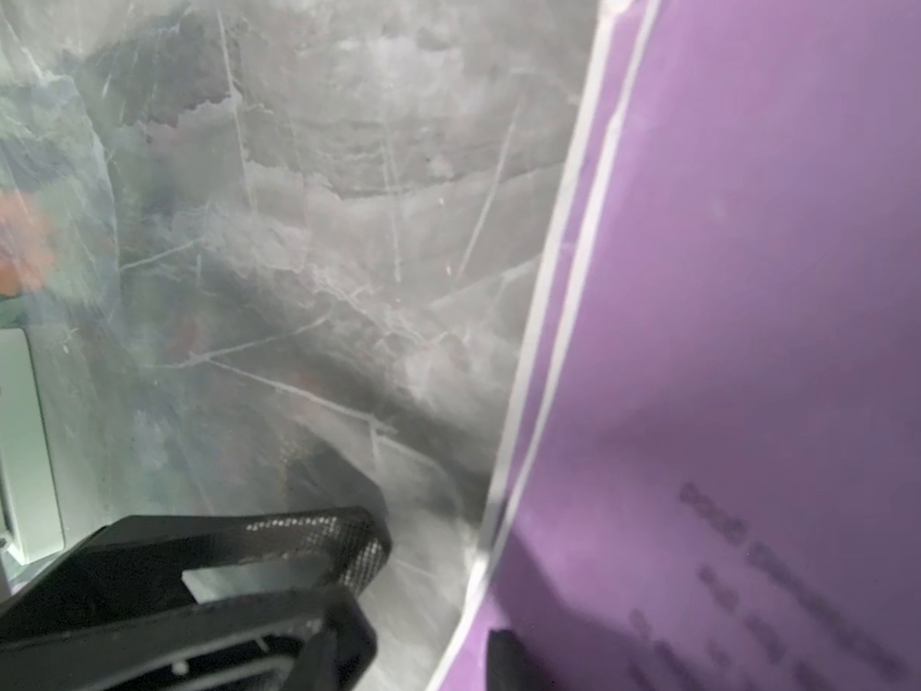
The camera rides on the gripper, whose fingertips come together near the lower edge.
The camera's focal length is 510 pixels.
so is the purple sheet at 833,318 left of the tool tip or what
no
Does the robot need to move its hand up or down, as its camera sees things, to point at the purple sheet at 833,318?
up
